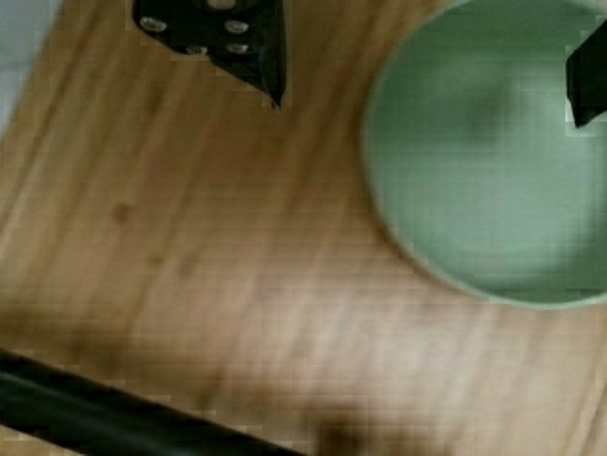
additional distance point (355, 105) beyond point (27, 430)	7.8cm.
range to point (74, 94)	26.7cm.
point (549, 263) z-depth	24.1cm.
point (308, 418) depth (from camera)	24.8cm.
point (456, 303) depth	25.0cm.
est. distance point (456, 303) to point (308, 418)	8.0cm.
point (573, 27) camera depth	21.9cm.
